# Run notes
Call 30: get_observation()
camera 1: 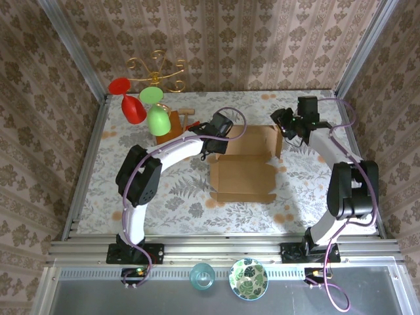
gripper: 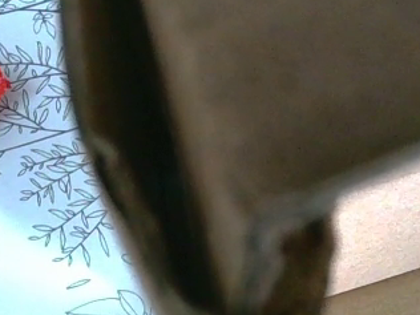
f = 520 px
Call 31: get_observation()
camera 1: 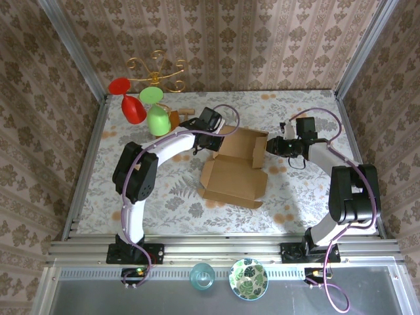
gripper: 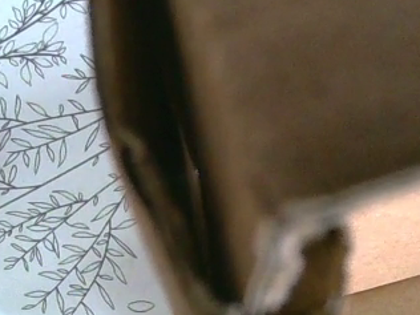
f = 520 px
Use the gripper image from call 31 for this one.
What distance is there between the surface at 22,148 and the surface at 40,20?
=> The 3D distance between the surface at 22,148 and the surface at 40,20 comes to 3.9 cm.
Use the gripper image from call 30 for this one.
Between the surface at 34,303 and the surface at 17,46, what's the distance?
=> The Euclidean distance from the surface at 34,303 to the surface at 17,46 measures 8.3 cm.
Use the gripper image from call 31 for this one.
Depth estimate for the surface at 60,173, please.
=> The distance between the camera and the surface at 60,173 comes out to 15.5 cm.
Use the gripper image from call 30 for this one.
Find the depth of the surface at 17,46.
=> Measured from the camera, the surface at 17,46 is 17.1 cm away.
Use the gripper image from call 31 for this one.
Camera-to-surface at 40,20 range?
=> The surface at 40,20 sits 15.7 cm from the camera.
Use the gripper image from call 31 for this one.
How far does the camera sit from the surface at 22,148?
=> The distance between the camera and the surface at 22,148 comes out to 15.5 cm.
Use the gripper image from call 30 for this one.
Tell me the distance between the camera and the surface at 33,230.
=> The surface at 33,230 has a depth from the camera of 16.6 cm.
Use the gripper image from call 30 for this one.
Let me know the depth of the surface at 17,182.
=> The surface at 17,182 is at a depth of 16.7 cm.
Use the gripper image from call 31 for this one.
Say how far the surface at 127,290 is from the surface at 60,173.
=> The direct distance between the surface at 127,290 and the surface at 60,173 works out to 4.0 cm.
